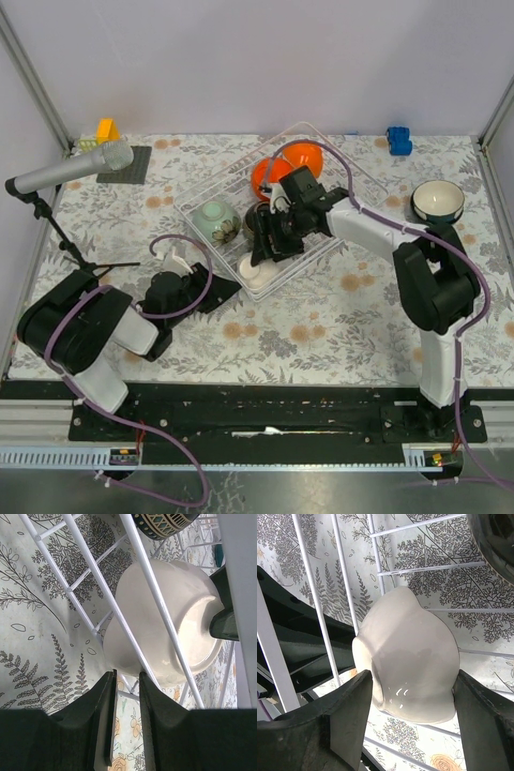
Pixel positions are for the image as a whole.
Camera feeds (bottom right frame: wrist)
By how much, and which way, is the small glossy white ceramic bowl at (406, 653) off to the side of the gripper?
Left: 0.1 inches
